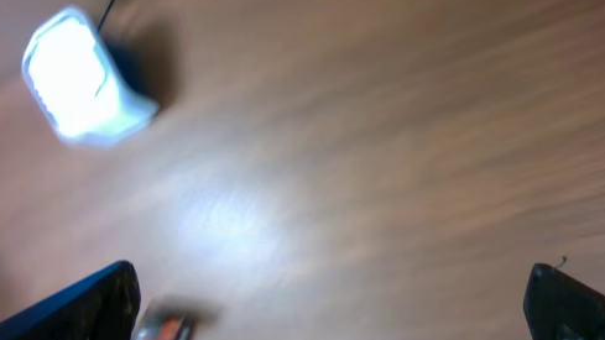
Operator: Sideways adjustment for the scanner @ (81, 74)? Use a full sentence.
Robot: The lateral move that lines the hand up with the scanner @ (81, 74) is 10.7 inches to the left.
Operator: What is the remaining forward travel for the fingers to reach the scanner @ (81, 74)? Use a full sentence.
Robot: Looking down the gripper's axis, the fingertips are behind the scanner @ (81, 74) by 13.4 inches.
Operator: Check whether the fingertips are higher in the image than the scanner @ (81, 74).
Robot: No.
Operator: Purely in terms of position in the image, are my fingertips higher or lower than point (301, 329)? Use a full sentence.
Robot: In the image, the fingertips appear higher than point (301, 329).
